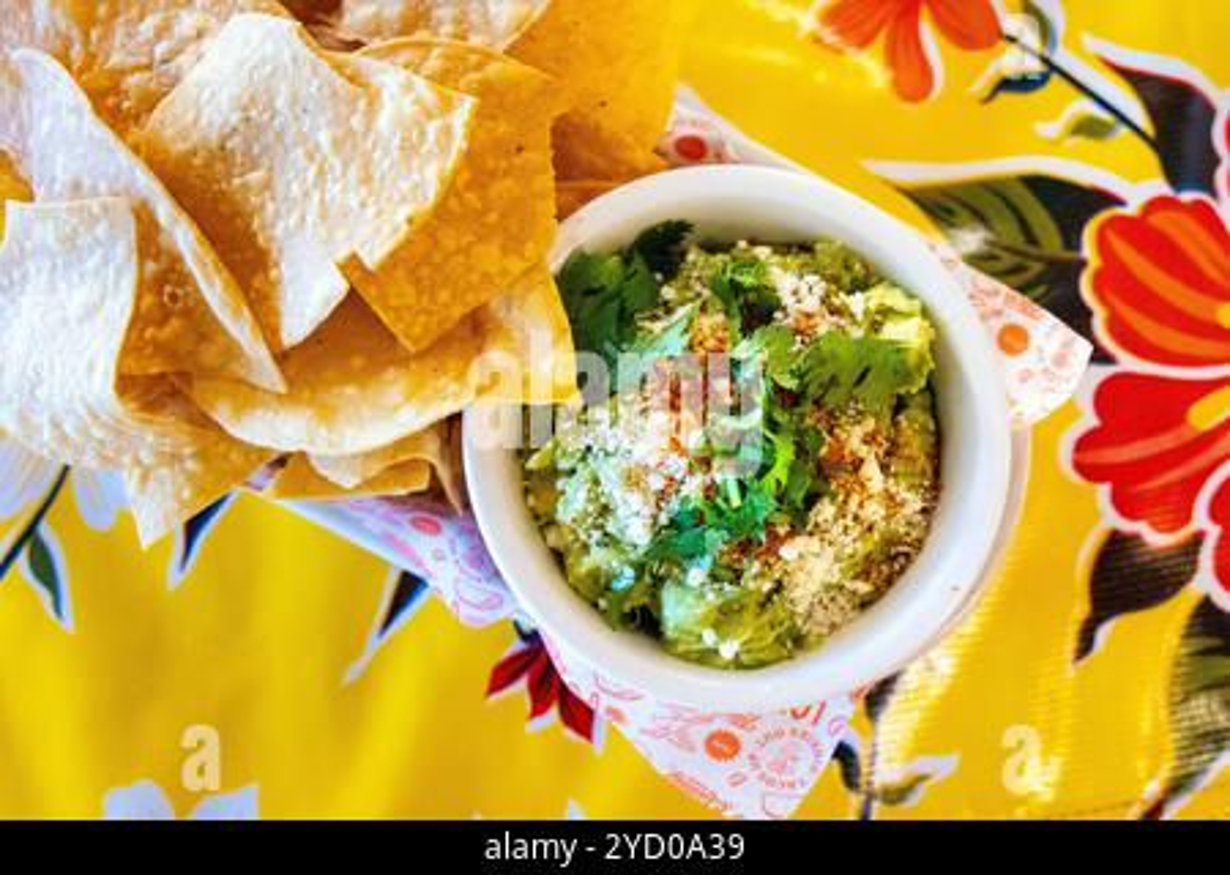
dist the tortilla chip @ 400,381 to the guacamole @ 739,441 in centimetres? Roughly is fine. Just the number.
7
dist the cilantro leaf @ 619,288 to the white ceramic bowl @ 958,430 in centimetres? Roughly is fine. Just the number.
8
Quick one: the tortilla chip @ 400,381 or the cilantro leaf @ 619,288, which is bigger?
tortilla chip
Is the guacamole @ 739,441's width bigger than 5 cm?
yes
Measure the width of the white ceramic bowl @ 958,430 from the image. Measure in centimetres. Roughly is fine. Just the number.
11
